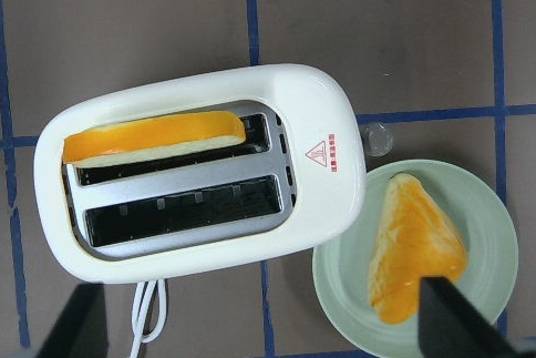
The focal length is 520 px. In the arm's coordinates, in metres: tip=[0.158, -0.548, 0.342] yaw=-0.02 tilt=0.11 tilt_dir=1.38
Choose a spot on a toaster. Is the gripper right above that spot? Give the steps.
Toaster: pixel (274, 195)
Going straight down, the gripper lands at: (233, 185)
Error right in the picture ≈ 0.027 m
Error up in the picture ≈ -0.005 m
Picture right, in the arm's axes = (cos(yaw), sin(yaw)) = (cos(-0.02), sin(-0.02)) = (1.000, -0.020)
Picture up, in the arm's axes = (-sin(yaw), cos(yaw)) = (0.020, 1.000)
Move = error right * picture right + error up * picture up = 0.027 * (1.000, -0.020) + (-0.005) * (0.020, 1.000) = (0.027, -0.006) m
New position = tip + move = (0.158, -0.548) + (0.027, -0.006) = (0.185, -0.554) m
Length of the move = sqrt(0.027^2 + (-0.006)^2) = 0.028 m
Lined up (within 0.02 m)? 0.028 >= 0.02, so no
